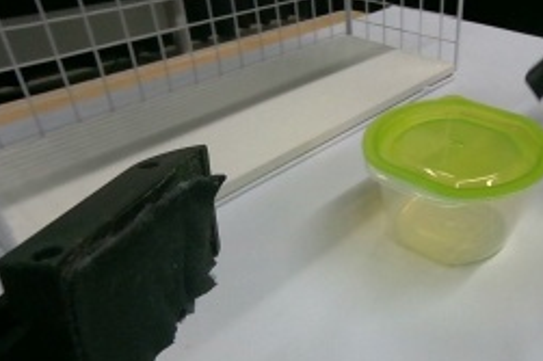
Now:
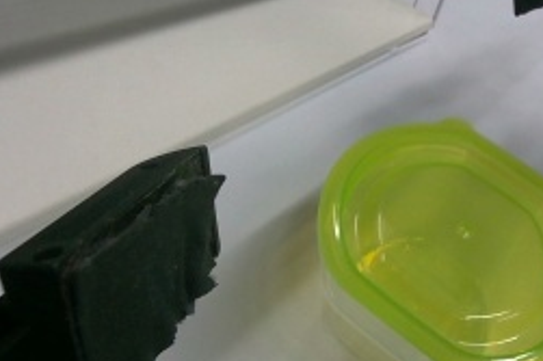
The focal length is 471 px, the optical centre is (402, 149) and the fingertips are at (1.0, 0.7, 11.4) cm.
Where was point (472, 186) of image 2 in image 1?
[466, 129]
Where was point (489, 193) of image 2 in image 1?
[479, 130]
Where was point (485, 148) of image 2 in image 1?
[474, 106]
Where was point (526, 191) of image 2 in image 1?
[503, 123]
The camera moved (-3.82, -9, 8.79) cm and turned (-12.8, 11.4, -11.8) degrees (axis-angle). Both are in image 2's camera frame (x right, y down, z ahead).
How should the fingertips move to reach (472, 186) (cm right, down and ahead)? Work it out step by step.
Same point in image 1: (466, 129)
Lens distortion: small
Without the rotation = (466, 129) rotated by (12.8, -11.4, 11.8) degrees = (387, 26)
Shift in y = 26 - 186 = -160 px
Pixels from centre = 26 - 149 = -123 px
Depth = (focal length * move down - pixels from centre * move ahead) / shift = (471 * (-9) - (-123) * 8.79) / (-160) = (-4239 - (-1081.17)) / (-160) = -3157.83 / (-160) = 19.7 cm
Right of the camera = (x - centre x) * depth / focal length = (472 - 402) * 19.7 / 471 = 2.9 cm
Down from the camera = (y - centre y) * depth / focal length = (186 - 149) * 19.7 / 471 = 1.5 cm
Offset = (right, down, depth) - fingertips = (2.9, 1.5, 19.7) - (1.0, 0.7, 11.4) = (1.9, 0.8, 8.3) cm
Is that point where the fingertips would close? no
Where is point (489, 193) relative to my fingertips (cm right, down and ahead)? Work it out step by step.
Same point in image 1: (479, 130)
Lens distortion: small
Without the rotation = (479, 130) rotated by (12.8, -11.4, 11.8) degrees = (399, 30)
Shift in y = 30 - 193 = -163 px
Pixels from centre = 30 - 149 = -119 px
Depth = (focal length * move down - pixels from centre * move ahead) / shift = (471 * (-9) - (-119) * 8.79) / (-163) = (-4239 - (-1046.01)) / (-163) = -3192.99 / (-163) = 19.6 cm
Right of the camera = (x - centre x) * depth / focal length = (489 - 402) * 19.6 / 471 = 3.6 cm
Down from the camera = (y - centre y) * depth / focal length = (193 - 149) * 19.6 / 471 = 1.8 cm
Offset = (right, down, depth) - fingertips = (3.6, 1.8, 19.6) - (1.0, 0.7, 11.4) = (2.6, 1.1, 8.2) cm
Is that point where the fingertips would close? no
